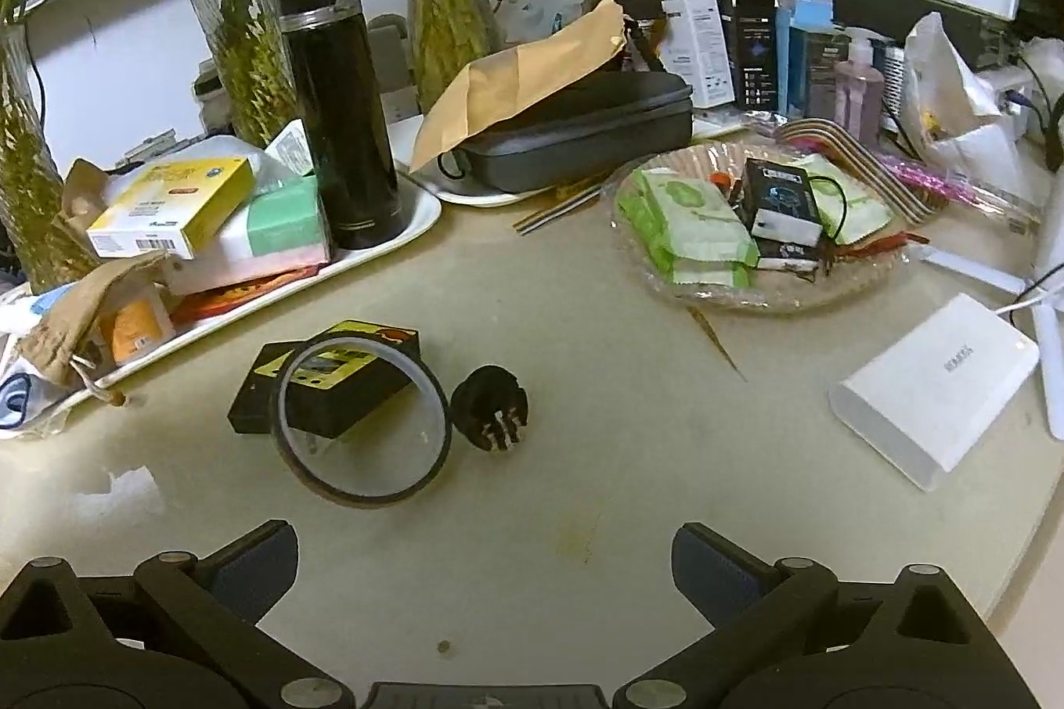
Please determine how far apart the white charger at (936, 381) and the black flask at (340, 99) are.
16.8 inches
Which has the lower depth value, the black flask or the small black plug?
The small black plug is closer.
Let's figure out how wide the small black plug is.
Just about 1.6 inches.
Is it the white tray or the white charger that's farther from the camera?
The white tray is farther.
